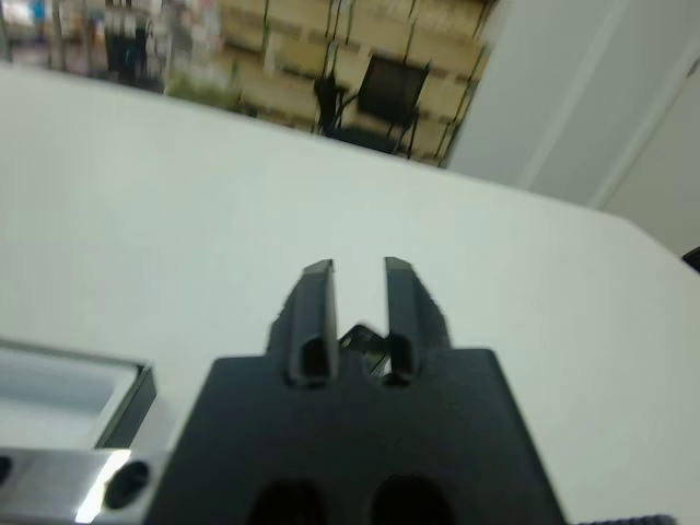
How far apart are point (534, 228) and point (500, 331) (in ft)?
1.008

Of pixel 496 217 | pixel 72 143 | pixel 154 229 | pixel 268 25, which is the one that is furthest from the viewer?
pixel 268 25

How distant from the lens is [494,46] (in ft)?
7.287

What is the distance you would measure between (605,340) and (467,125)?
260.5cm

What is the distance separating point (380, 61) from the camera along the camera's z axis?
2.251 m

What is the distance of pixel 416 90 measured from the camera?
88.18 inches

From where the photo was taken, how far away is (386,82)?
227.0 centimetres

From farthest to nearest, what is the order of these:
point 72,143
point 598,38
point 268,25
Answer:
point 268,25 > point 598,38 > point 72,143

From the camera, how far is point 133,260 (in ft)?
0.703

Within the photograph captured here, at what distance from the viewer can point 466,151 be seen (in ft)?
8.432

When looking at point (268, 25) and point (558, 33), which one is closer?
point (558, 33)

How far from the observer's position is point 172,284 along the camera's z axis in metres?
0.205

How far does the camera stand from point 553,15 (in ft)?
6.775

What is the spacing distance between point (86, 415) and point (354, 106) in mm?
2654

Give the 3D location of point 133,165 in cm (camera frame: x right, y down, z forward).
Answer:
(-23.4, -11.9, 33.2)

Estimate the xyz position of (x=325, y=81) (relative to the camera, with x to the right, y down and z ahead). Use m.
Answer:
(-0.235, -1.299, 2.111)

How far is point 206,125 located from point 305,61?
101.03 inches

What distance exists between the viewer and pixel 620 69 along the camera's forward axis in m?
2.101

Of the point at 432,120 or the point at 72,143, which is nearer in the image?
the point at 72,143

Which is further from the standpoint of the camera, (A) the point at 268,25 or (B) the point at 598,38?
(A) the point at 268,25

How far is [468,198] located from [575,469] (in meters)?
0.439

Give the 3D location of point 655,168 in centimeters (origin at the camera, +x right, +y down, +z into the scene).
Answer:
(199.9, -76.1, 216.4)

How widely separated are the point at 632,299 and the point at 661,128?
2741 mm
